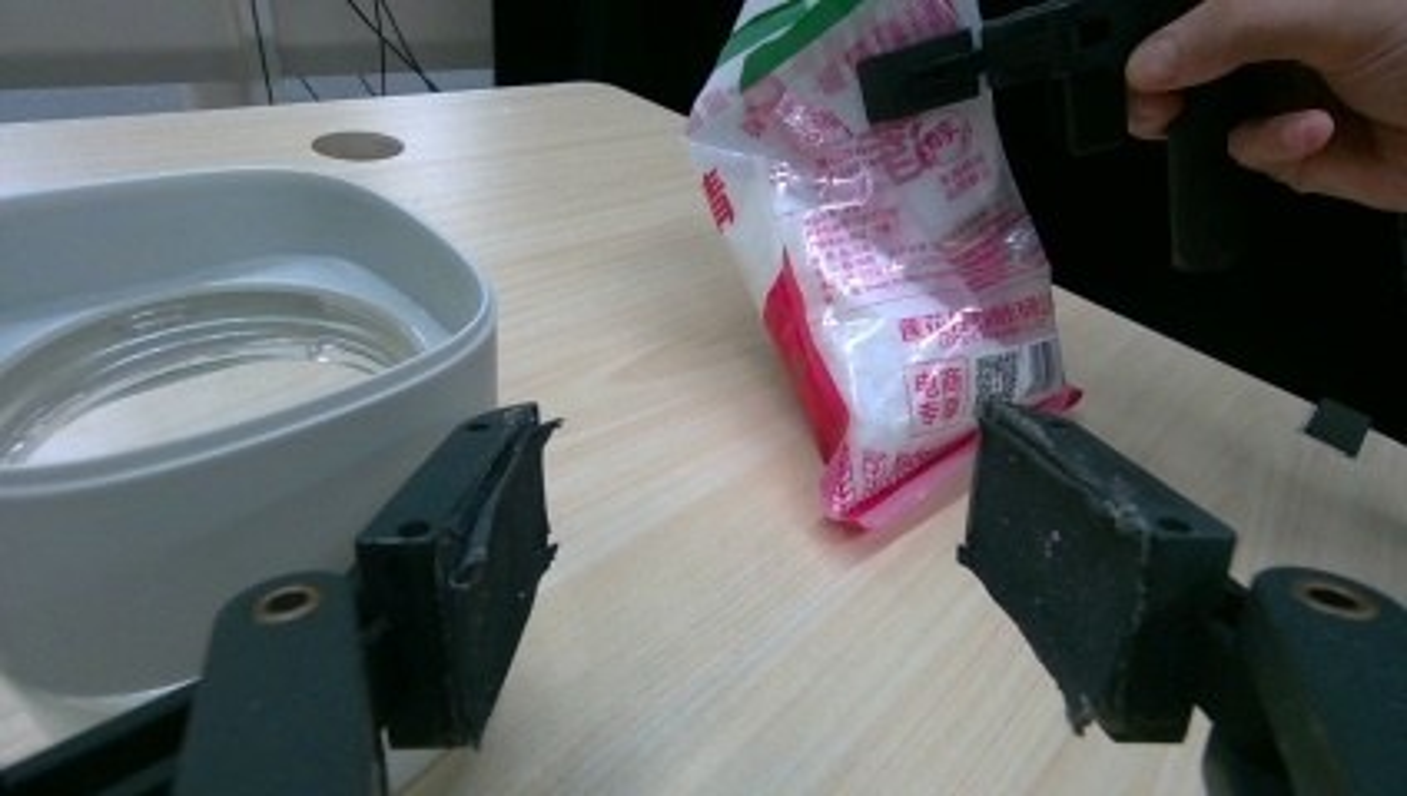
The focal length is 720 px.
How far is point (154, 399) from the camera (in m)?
0.227
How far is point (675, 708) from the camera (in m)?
0.174
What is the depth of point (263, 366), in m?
0.248
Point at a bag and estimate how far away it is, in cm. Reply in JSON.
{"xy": [897, 283], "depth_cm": 25.6}
